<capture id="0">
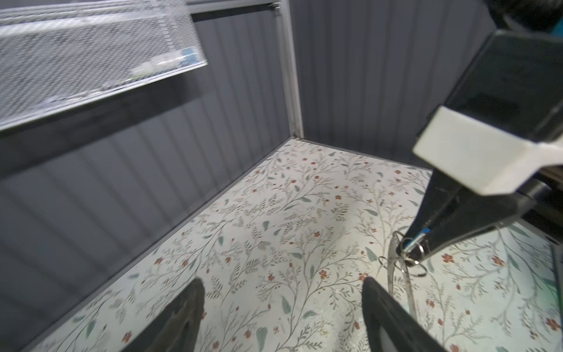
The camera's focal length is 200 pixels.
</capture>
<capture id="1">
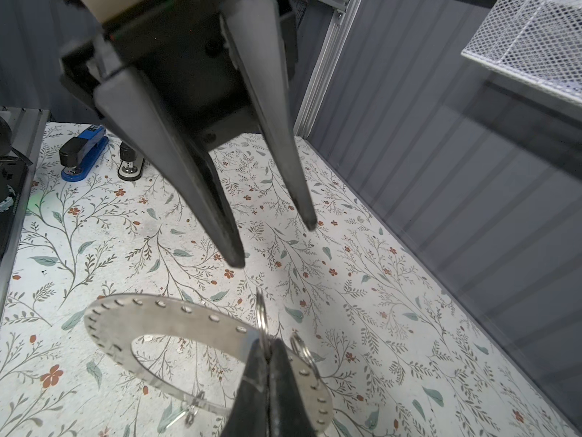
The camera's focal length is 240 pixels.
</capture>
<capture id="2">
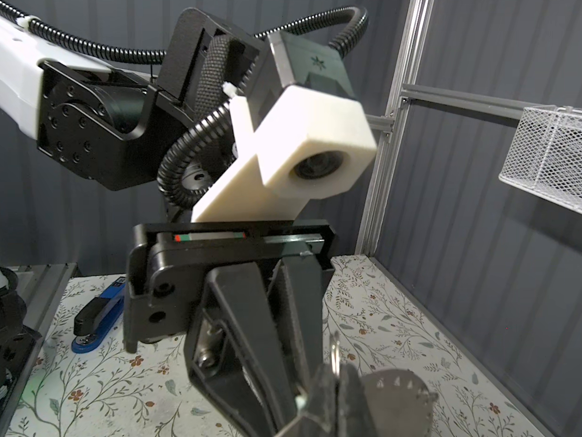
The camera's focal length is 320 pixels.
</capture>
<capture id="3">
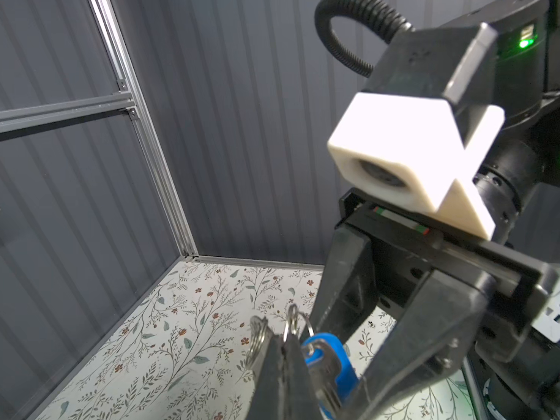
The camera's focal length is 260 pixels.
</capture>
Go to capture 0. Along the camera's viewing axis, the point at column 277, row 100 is 77.3 centimeters out.
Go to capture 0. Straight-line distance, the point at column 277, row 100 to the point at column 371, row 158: 40.2 centimeters.
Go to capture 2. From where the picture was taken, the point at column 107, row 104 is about 21.8 centimeters away.
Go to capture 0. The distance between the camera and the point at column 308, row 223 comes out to 49.4 centimeters.
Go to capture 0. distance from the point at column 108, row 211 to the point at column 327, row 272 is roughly 50.5 centimeters
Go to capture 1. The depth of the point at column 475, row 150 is 52.1 centimeters.
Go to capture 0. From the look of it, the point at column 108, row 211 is 45.6 centimeters from the camera.
